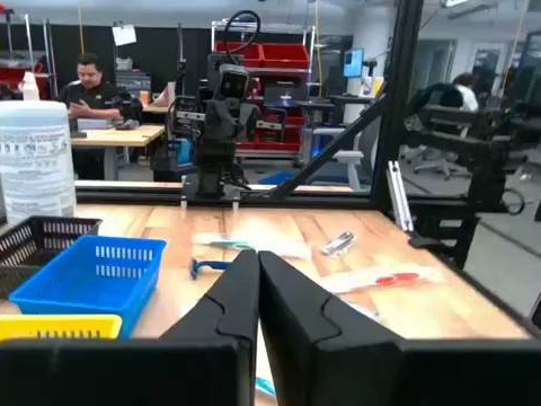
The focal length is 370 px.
### Left of the end effector or right of it, where's the small blue bin at (98,280)?
left

### With 10 cm more along my pointing direction, would I still be short of the small blue bin at (98,280)?
yes

### What is the vertical displacement of the small blue bin at (98,280) from the gripper axis in the gripper frame?
down by 19.3 cm

